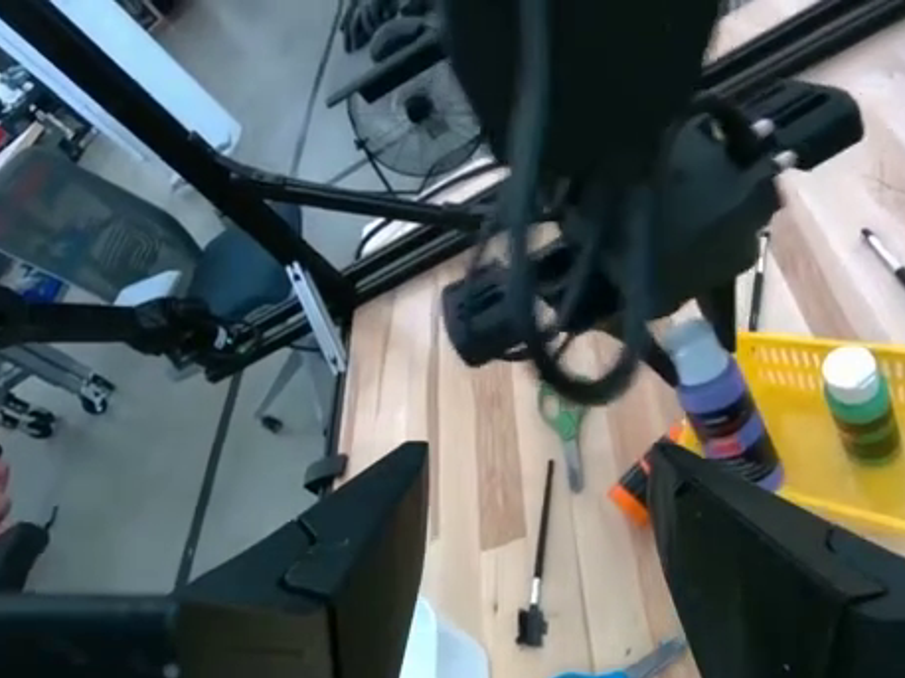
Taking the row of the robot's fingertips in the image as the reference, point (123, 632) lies below it.
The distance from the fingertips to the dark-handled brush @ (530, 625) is 416 millimeters.
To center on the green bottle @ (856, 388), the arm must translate right.
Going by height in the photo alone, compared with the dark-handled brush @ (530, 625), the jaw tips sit higher.
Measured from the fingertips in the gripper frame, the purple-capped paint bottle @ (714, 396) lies 100 millimeters to the right, 68 millimeters down and 182 millimeters forward.
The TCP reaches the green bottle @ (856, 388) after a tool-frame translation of 196 millimeters to the right, 83 millimeters down and 228 millimeters forward.
